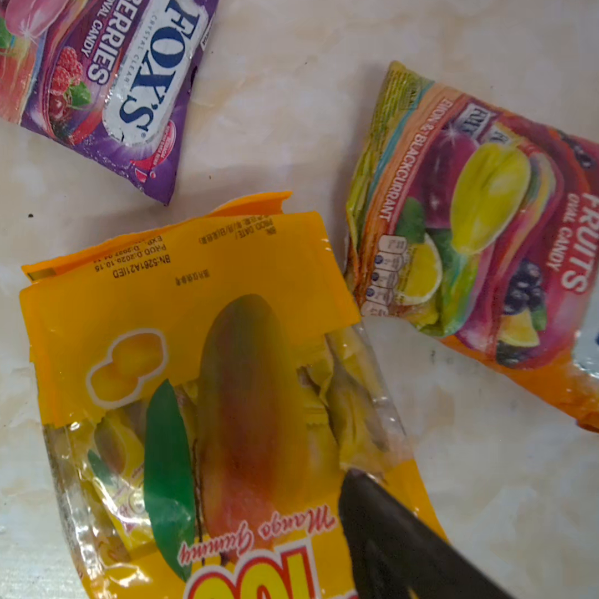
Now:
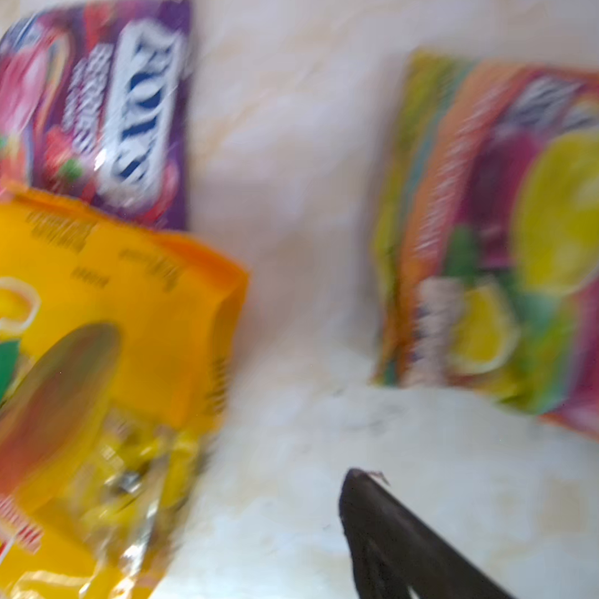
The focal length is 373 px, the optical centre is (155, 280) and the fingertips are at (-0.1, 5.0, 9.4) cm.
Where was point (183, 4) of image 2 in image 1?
out of view
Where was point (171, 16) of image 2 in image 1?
out of view
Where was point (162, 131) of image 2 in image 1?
[173, 90]
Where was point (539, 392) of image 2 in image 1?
[448, 320]
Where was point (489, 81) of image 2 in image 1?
[441, 98]
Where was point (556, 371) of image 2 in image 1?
[460, 305]
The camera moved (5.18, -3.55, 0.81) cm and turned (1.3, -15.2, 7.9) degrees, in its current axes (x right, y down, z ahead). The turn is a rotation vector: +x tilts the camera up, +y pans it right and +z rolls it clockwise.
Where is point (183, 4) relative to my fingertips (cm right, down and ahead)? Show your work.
In image 1: out of view, so can't triangulate
Depth by eye ~ 20.8 cm
Right of the camera ~ 1.6 cm
Down from the camera ~ -14.4 cm
Offset = (right, down, depth) - fingertips = (1.6, -14.4, 20.8) - (-0.1, 5.0, 9.4) = (1.7, -19.4, 11.4) cm
Between the fingers? no
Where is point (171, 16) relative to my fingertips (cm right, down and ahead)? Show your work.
In image 1: out of view, so can't triangulate
Depth by eye ~ 20.4 cm
Right of the camera ~ 0.9 cm
Down from the camera ~ -13.5 cm
Offset = (right, down, depth) - fingertips = (0.9, -13.5, 20.4) - (-0.1, 5.0, 9.4) = (1.0, -18.5, 11.0) cm
Between the fingers? no
